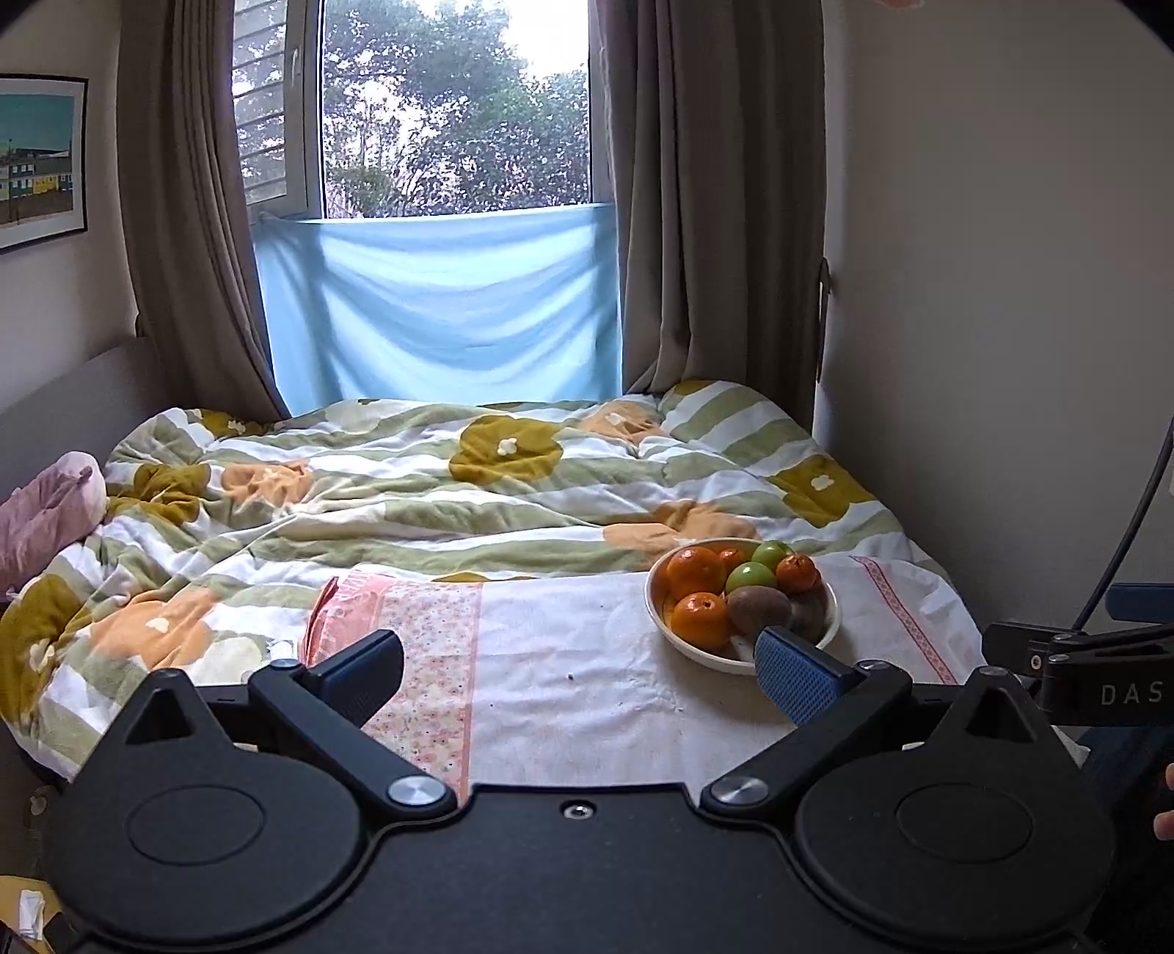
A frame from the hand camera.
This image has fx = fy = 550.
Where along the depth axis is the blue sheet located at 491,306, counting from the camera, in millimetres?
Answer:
1634 millimetres
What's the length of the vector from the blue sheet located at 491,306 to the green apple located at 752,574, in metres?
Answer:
1.394 metres
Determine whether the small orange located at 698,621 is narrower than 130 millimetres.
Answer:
yes
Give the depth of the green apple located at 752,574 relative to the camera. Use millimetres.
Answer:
518 millimetres
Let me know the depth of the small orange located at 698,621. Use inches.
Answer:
18.9 inches
